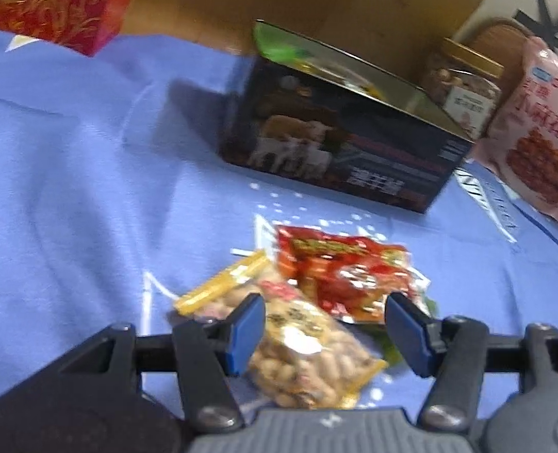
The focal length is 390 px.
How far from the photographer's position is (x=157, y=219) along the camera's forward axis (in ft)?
0.677

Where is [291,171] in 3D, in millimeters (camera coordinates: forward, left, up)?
(286, -9, 41)

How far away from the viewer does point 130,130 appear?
24.9cm

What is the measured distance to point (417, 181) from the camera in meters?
0.308

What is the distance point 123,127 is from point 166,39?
18.3 cm

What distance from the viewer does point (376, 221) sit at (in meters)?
0.293

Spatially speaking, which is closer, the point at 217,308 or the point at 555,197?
the point at 217,308

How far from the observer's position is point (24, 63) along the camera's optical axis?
0.243 metres

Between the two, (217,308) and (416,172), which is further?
(416,172)

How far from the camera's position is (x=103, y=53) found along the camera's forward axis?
0.318 m

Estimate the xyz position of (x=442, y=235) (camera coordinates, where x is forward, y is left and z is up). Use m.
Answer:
(0.318, -0.144, -0.009)

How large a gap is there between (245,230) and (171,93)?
153 millimetres

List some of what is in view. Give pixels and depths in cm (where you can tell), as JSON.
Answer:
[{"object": "peanut bag", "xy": [305, 352], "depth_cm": 14.9}, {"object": "red packet", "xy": [347, 270]}, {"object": "blue tablecloth", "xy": [37, 178], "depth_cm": 18.6}, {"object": "nut jar", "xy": [467, 89], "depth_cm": 40.3}, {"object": "open black box", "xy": [347, 146], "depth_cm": 27.7}]

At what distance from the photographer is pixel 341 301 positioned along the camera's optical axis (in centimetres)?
19.6

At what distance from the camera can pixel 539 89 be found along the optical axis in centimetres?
43.1

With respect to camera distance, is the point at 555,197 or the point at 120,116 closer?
the point at 120,116

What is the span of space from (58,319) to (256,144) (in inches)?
6.93

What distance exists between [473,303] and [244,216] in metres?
0.184
